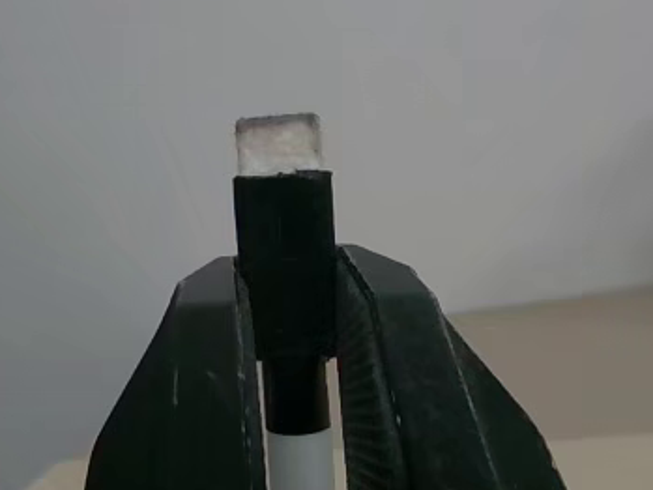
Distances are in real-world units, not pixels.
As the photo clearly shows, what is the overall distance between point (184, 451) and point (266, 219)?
0.133 ft

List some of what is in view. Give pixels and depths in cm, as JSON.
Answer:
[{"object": "white marker", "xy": [300, 481], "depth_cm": 10.4}]

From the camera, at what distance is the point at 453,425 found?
6.7cm

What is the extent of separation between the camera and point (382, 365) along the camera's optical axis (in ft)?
0.235

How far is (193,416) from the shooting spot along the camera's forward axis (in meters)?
0.066

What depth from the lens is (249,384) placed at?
7.0cm

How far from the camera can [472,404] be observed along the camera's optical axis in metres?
0.069

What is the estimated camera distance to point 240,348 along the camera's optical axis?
0.074m

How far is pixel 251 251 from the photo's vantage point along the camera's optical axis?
9.7 cm

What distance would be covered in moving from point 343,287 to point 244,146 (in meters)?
0.025

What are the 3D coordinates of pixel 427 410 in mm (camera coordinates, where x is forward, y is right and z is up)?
(67, 9, -14)

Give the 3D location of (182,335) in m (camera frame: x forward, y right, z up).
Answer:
(0.076, -0.015, -0.009)

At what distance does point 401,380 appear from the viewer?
2.74 inches

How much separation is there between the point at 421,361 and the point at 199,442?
22 millimetres
